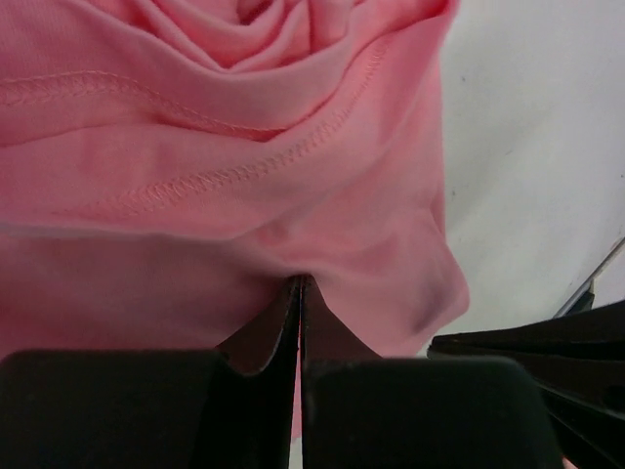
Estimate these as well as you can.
Q1. Find the distance between the spot at pixel (x=523, y=388) and the camera. Tell me briefly.
A1. Somewhere near 3.2 cm.

Q2. Give me the depth of the spot at pixel (x=549, y=71). Tell me briefly.
A2. The camera is 26.3 cm from the spot at pixel (x=549, y=71).

Q3. How far away does the spot at pixel (x=322, y=146) sit from the point where this was shot? Tell me briefly.
A3. The camera is 13.3 cm from the spot at pixel (x=322, y=146).

